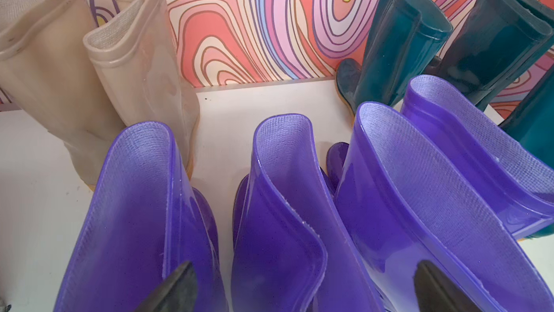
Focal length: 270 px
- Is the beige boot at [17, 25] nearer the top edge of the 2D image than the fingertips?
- yes
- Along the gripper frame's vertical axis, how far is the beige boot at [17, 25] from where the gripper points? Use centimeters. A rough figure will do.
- up: 6 cm
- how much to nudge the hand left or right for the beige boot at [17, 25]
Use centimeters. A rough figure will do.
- left: 24 cm
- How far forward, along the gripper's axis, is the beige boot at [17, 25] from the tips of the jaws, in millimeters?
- 173 mm
